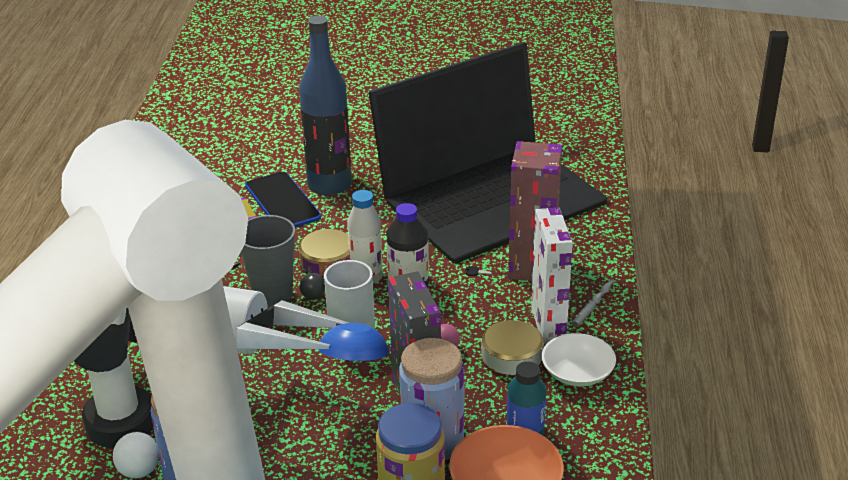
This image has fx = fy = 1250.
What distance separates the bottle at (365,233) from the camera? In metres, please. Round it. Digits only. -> 1.8
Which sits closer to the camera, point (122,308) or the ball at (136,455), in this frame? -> point (122,308)
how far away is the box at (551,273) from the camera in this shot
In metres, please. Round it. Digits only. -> 1.7
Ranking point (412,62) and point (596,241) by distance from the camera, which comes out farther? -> point (412,62)
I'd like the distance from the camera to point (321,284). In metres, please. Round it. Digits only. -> 1.8
